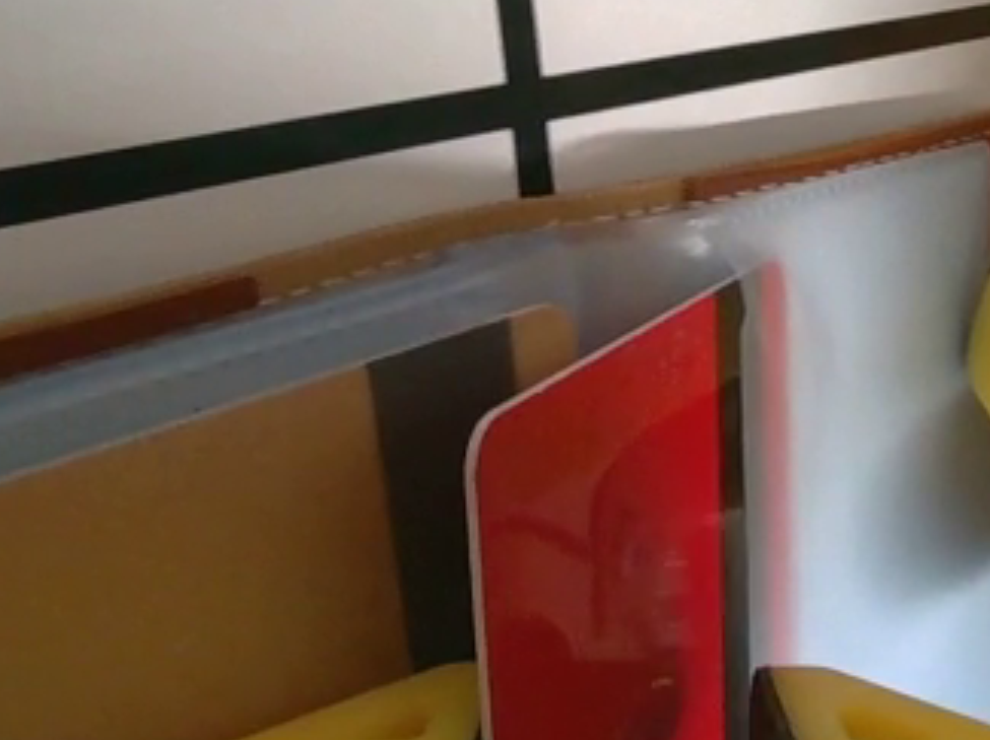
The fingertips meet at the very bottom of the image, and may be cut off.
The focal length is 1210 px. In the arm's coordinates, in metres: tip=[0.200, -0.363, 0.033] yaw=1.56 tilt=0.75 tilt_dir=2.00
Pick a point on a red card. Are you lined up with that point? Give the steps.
Red card: at (610, 470)
Where the gripper would land if lowered straight down: (639, 719)
Error right in the picture ≈ -0.003 m
Error up in the picture ≈ 0.021 m
Picture right, in the arm's axes = (cos(yaw), sin(yaw)) = (cos(1.56), sin(1.56)) = (0.011, 1.000)
Picture up, in the arm's axes = (-sin(yaw), cos(yaw)) = (-1.000, 0.011)
Move = error right × picture right + error up × picture up = -0.003 × (0.011, 1.000) + 0.021 × (-1.000, 0.011) = (-0.021, -0.003) m
Target = tip + move = (0.200, -0.363) + (-0.021, -0.003) = (0.179, -0.366) m
Distance to move = √((-0.021)² + (-0.003)²) = 0.021 m
Lined up (within 0.02 m)? 0.021 ≥ 0.02, so no
